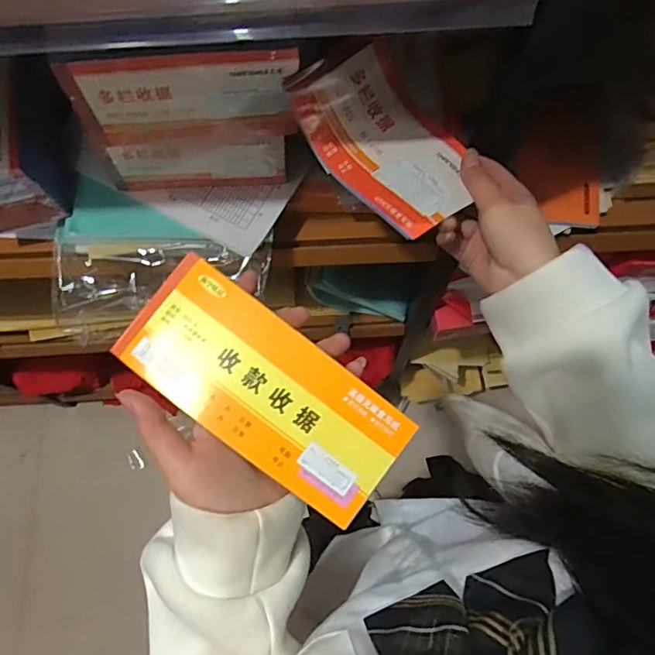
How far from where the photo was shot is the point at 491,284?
15.07 inches

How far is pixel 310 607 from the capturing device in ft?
1.520

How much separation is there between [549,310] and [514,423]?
141 mm

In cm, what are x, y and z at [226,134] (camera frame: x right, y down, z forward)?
(-9.3, -17.7, 47.3)

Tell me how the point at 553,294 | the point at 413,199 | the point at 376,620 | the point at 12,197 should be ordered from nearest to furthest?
the point at 376,620, the point at 553,294, the point at 413,199, the point at 12,197

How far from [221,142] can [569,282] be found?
0.326 metres

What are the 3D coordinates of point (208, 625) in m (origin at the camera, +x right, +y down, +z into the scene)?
(-0.064, 0.160, 0.278)

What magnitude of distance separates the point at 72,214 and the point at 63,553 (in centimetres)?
117.9

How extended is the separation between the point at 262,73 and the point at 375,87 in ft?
0.311

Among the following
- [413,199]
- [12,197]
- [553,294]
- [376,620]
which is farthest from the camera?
[12,197]

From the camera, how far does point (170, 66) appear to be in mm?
380

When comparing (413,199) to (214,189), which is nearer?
(413,199)

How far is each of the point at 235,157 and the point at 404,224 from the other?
216 millimetres

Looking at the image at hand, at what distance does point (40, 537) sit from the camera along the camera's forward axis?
1358mm

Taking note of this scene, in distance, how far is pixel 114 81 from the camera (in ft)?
1.244

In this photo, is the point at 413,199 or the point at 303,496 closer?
the point at 303,496

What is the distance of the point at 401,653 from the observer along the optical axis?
0.803 ft

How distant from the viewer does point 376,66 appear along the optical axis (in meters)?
0.418

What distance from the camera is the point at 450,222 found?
377 millimetres

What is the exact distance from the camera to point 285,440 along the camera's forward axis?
0.978 ft

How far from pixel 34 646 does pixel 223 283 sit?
142.2 cm

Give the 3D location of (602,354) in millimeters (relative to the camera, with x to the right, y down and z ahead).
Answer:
(173, 17, 324)

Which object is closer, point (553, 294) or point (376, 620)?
point (376, 620)
